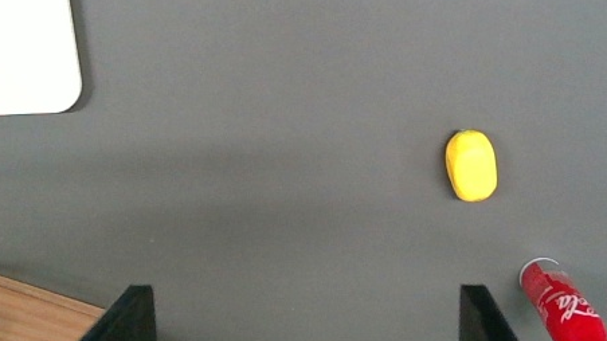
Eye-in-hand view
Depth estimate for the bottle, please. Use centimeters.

Roughly 49.5 cm.

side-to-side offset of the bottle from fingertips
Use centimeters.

Right by 24.0 cm.

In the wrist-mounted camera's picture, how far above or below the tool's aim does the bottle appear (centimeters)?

Down by 18.8 cm.

